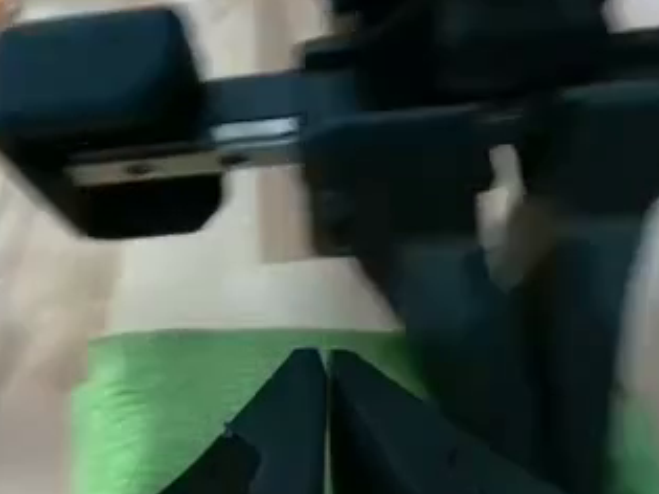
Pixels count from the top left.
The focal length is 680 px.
<question>From where this photo was taken, how far away is the spot at pixel column 360, row 21, in inches? Answer in a sentence.</question>
<answer>The spot at pixel column 360, row 21 lies at roughly 5.2 inches from the camera.</answer>
<question>I'd like the distance from the camera to the spot at pixel column 103, row 17. [inches] Answer in a sentence.</question>
<answer>The estimated depth of the spot at pixel column 103, row 17 from the camera is 4.6 inches.</answer>
<question>Find the distance between the spot at pixel column 385, row 199 and the camera. [inches] Answer in a sentence.</question>
<answer>Measured from the camera, the spot at pixel column 385, row 199 is 4.7 inches away.</answer>
<question>the camera and the spot at pixel column 475, row 63 less than 6.1 inches apart? Reply YES or NO.</question>
<answer>YES</answer>
<question>Tell me how far into the scene the spot at pixel column 469, row 162 sits, measured from the camera. [inches] Answer in a sentence.</question>
<answer>The camera sees the spot at pixel column 469, row 162 at a depth of 4.6 inches.</answer>
<question>Does the spot at pixel column 273, row 124 appear closer to the camera than the spot at pixel column 130, row 101 in this picture? Reply YES or NO.</question>
<answer>NO</answer>
<question>I'm wondering how far the spot at pixel column 360, row 21 is from the spot at pixel column 273, row 124. [inches] Answer in a sentence.</question>
<answer>distance from the spot at pixel column 273, row 124 to the spot at pixel column 360, row 21 is roughly 1.0 inches</answer>
<question>Compute the norm of the vector from the spot at pixel column 385, row 199 to the spot at pixel column 130, row 101. [inches] Answer in a sentence.</question>
<answer>From the spot at pixel column 385, row 199 to the spot at pixel column 130, row 101 it is 1.8 inches.</answer>
